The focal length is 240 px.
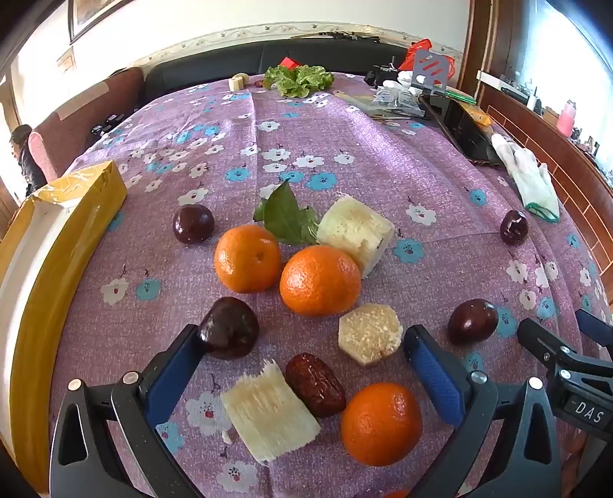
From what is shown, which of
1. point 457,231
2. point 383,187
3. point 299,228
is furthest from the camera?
point 383,187

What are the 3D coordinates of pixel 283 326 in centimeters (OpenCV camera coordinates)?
(-1.1, 3.5, 11.6)

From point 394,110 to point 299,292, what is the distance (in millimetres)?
312

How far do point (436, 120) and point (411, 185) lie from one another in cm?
17.1

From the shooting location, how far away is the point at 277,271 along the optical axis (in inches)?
4.54

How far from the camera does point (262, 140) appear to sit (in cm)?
22.9

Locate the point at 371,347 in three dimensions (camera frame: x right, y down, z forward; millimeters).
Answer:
(28, 38, 92)

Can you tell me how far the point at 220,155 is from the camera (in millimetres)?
214

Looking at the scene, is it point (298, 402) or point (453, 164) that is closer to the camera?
point (298, 402)

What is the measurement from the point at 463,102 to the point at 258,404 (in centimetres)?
48.7

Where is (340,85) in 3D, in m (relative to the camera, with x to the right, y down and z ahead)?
(0.071, -0.351, 0.382)

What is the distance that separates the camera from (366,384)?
0.097 meters

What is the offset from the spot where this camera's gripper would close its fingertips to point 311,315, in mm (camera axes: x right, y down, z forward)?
(3, -9, -28)

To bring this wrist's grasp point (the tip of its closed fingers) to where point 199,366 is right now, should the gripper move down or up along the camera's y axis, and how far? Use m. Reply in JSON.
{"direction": "down", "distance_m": 0.020}

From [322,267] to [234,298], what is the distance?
44mm

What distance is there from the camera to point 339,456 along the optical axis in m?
0.076

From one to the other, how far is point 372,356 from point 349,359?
0.062 feet

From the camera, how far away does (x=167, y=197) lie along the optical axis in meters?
0.177

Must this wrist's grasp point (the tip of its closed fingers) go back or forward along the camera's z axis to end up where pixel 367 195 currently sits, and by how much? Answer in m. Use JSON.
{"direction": "forward", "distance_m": 0.047}

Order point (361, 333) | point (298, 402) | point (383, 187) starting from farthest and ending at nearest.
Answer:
point (383, 187), point (361, 333), point (298, 402)

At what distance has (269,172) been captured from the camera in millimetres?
192

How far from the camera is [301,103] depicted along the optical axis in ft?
1.029

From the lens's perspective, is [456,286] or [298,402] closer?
[298,402]

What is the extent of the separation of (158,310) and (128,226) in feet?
0.314

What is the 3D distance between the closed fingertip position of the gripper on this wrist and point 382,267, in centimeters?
5.5

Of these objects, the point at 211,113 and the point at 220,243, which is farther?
the point at 211,113

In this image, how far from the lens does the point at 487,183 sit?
17.7 cm
